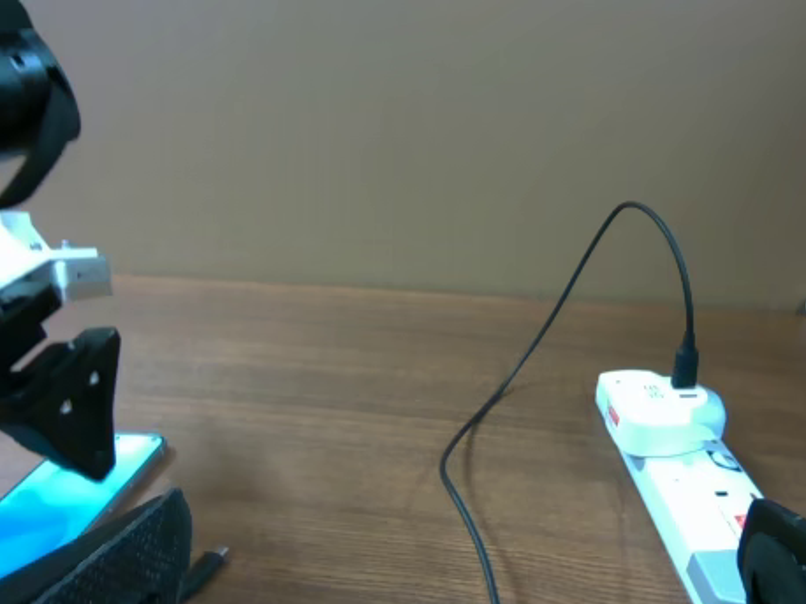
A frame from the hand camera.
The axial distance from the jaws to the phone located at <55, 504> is eighteen centimetres.
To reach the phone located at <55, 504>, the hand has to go left.
